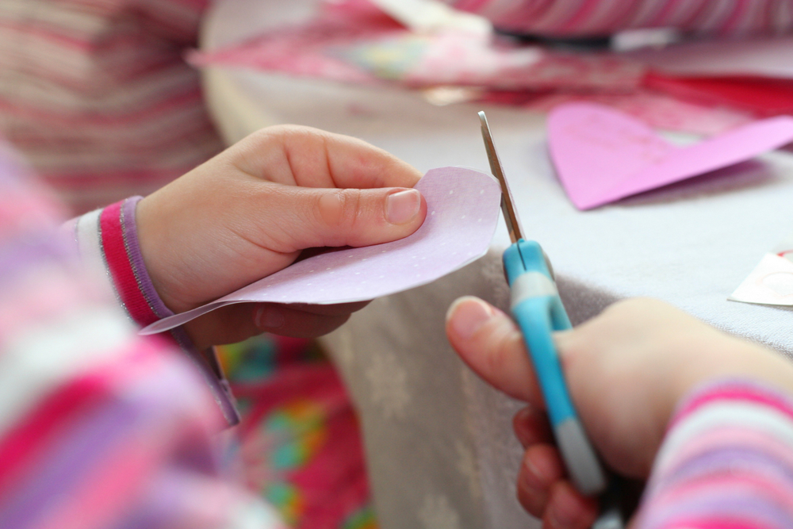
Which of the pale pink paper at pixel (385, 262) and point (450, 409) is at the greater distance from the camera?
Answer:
point (450, 409)
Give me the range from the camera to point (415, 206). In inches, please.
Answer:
10.1 inches
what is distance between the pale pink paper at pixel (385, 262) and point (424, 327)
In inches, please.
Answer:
2.6 inches
